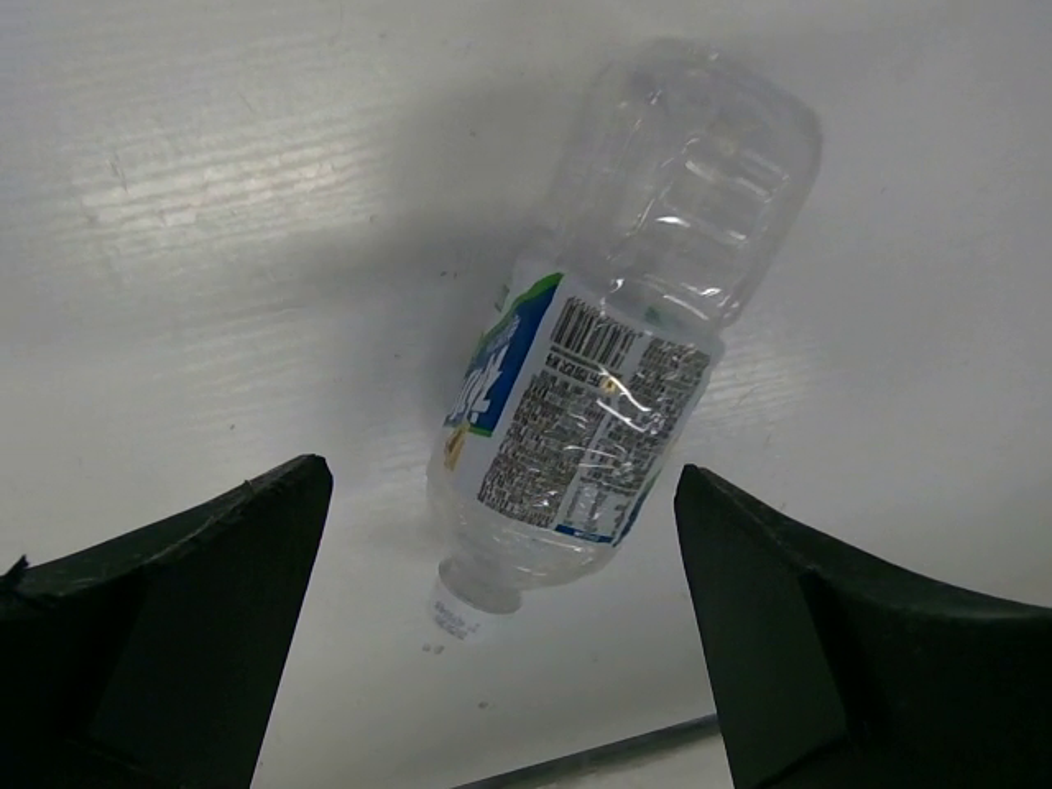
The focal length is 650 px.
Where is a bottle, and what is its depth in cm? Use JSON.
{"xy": [684, 179], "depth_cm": 22.6}
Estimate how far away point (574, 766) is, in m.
0.31
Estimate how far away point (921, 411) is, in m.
0.28
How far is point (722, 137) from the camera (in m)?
0.22
